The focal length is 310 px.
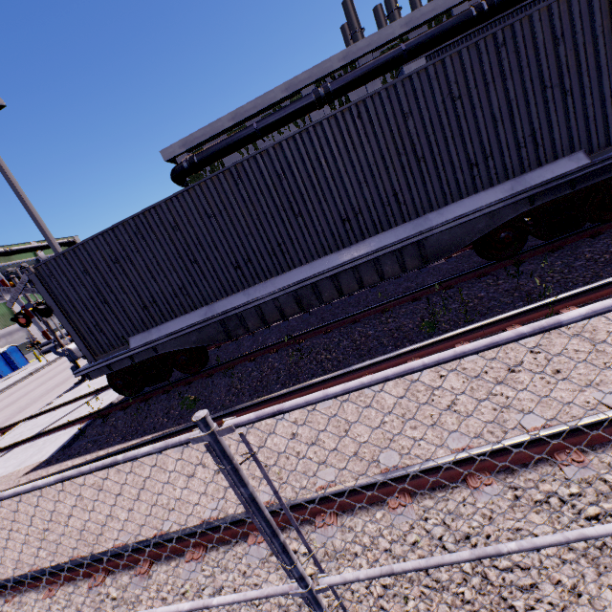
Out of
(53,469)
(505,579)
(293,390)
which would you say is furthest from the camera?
(53,469)

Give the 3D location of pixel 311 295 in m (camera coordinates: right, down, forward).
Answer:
(0.11, -0.22, 6.68)

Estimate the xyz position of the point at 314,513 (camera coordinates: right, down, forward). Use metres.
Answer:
(0.08, 2.03, 2.99)

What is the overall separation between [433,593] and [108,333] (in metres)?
8.00

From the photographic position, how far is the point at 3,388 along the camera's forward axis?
24203mm

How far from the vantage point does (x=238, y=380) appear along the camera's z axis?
6.98 metres

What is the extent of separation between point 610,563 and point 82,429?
33.5 ft

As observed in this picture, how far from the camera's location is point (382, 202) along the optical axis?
6004 millimetres

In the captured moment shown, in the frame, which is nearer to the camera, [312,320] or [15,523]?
[15,523]

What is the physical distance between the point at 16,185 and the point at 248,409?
10.8 meters

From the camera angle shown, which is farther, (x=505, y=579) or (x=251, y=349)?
(x=251, y=349)

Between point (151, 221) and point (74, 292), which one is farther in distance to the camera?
point (74, 292)

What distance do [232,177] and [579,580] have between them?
679 cm

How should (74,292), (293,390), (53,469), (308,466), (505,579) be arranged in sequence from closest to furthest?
(505,579) → (308,466) → (293,390) → (53,469) → (74,292)

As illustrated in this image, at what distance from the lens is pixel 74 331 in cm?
751

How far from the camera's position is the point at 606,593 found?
1.86m

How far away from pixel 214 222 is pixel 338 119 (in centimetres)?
313

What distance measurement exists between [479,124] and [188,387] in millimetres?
8316

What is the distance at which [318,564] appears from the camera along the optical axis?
155 centimetres

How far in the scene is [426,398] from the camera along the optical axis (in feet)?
12.8

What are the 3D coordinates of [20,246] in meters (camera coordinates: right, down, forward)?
(-39.24, -8.22, 42.06)

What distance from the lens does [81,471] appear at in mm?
1416

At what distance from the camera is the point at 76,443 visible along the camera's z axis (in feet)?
25.7
